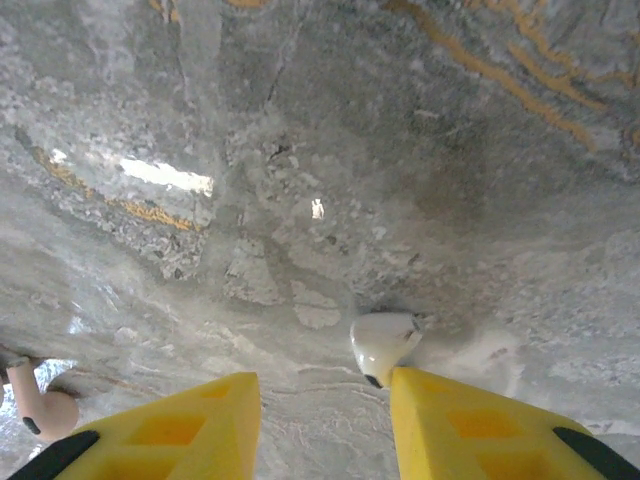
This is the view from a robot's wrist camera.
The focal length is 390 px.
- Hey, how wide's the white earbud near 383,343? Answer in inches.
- 0.6 inches
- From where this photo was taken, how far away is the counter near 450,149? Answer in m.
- 0.070 meters
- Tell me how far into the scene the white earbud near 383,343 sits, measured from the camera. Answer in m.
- 0.095 meters
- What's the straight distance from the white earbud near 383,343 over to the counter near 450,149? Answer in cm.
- 4.9 centimeters
